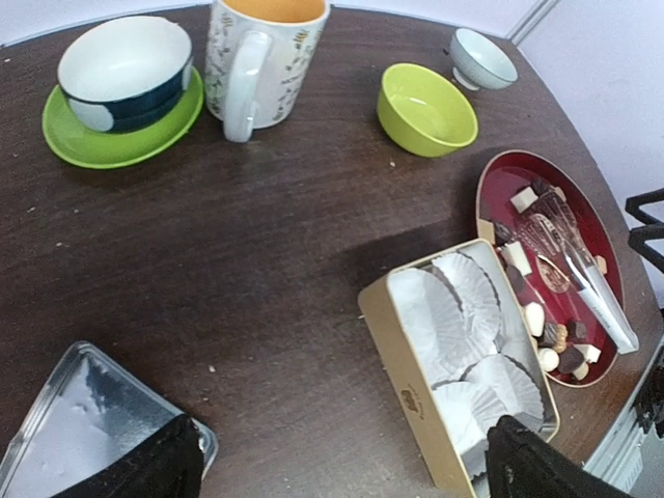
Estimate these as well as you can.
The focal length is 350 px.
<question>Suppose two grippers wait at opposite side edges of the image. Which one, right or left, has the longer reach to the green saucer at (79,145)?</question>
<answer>Right.</answer>
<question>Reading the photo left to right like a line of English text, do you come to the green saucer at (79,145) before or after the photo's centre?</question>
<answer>Before.</answer>
